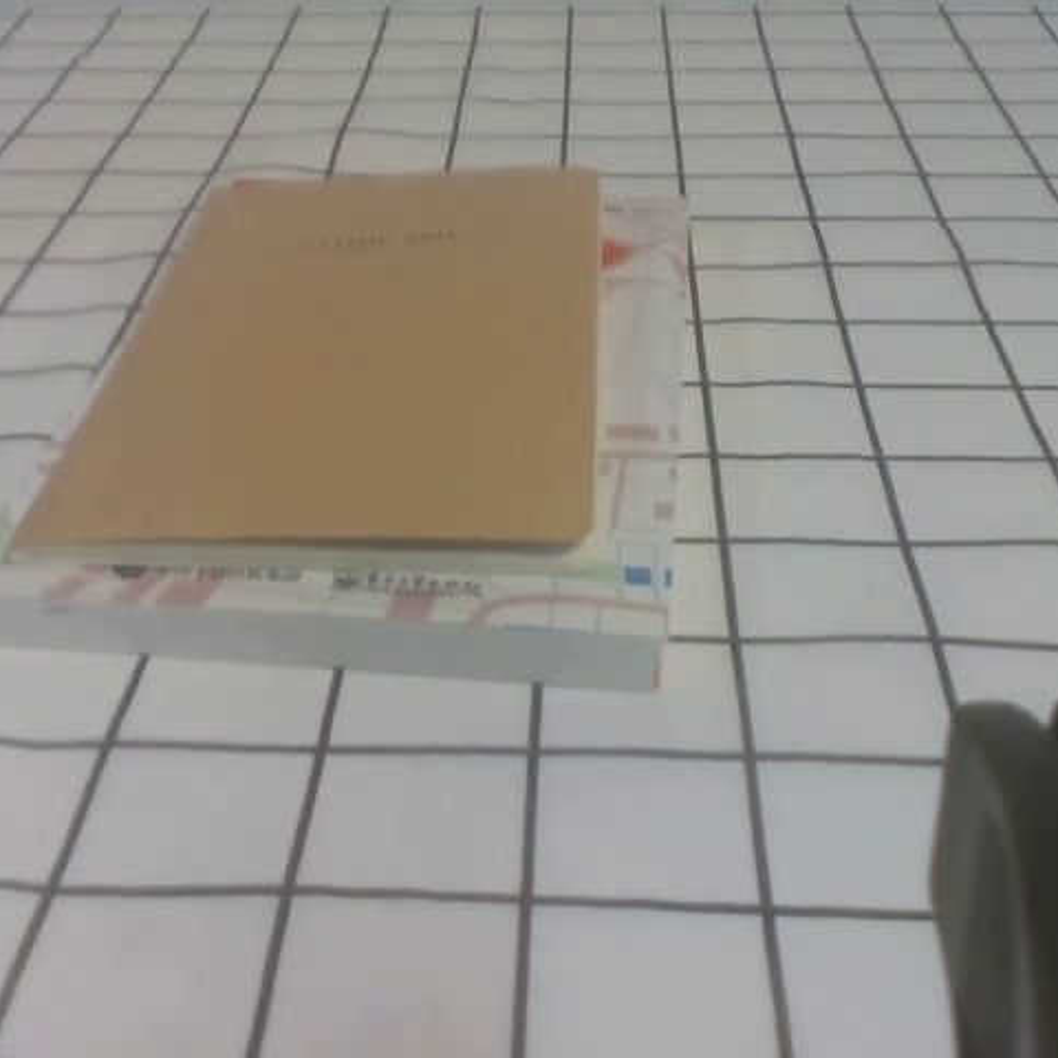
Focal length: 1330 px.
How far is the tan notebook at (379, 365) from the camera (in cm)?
38.1
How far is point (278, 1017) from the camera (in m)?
0.250
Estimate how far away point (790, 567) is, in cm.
35.0
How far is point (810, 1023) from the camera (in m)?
0.248
